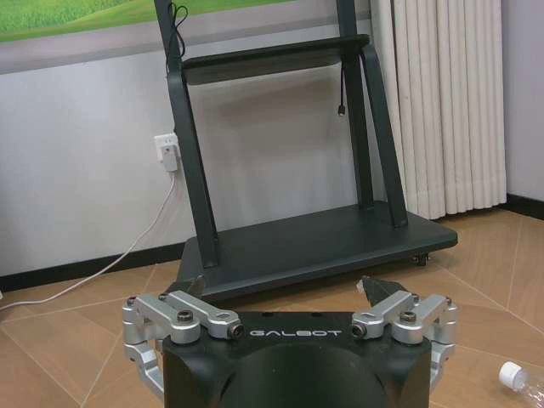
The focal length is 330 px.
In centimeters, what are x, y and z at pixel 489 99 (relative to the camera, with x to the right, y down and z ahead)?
(69.3, -33.5, 103.2)

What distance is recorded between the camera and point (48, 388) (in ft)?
2.081

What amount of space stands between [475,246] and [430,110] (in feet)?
1.414

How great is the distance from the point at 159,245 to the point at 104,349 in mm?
484

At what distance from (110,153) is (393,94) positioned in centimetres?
91.9

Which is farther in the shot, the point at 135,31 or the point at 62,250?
the point at 62,250

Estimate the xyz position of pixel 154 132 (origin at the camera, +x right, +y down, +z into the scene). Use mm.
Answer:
(-372, -243, 1091)

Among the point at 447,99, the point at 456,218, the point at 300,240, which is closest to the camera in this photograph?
the point at 300,240

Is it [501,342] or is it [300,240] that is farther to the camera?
[300,240]

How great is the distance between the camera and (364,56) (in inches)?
34.86

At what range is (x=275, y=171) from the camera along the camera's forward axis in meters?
1.164

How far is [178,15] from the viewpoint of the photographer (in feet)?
3.365

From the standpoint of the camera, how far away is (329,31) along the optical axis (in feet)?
3.553

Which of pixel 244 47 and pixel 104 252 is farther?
pixel 104 252

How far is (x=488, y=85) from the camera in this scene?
1022mm

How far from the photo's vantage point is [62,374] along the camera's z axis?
668 mm

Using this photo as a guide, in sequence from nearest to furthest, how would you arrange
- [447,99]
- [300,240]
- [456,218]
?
[300,240], [447,99], [456,218]

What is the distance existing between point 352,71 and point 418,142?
301 mm

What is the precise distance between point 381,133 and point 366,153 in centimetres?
17.5

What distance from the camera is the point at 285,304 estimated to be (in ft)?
2.573

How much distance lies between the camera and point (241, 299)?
83.6 cm

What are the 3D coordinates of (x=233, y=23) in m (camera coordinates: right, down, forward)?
(-0.108, -0.578, 1.046)

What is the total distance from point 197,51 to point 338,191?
668 mm
